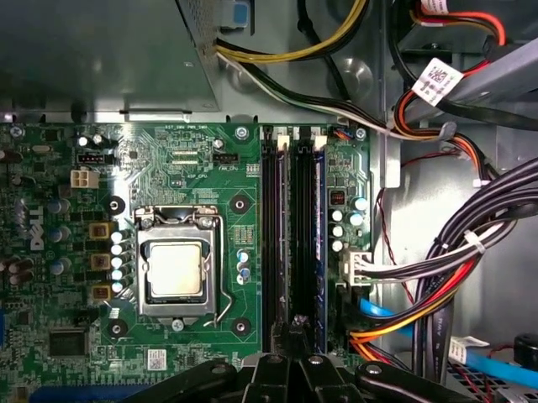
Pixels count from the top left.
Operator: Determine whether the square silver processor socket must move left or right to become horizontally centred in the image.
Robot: right
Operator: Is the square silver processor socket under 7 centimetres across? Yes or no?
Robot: yes
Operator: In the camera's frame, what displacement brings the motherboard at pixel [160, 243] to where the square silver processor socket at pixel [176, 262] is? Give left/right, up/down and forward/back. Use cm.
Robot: 1.0 right; 1.1 down; 0.0 forward
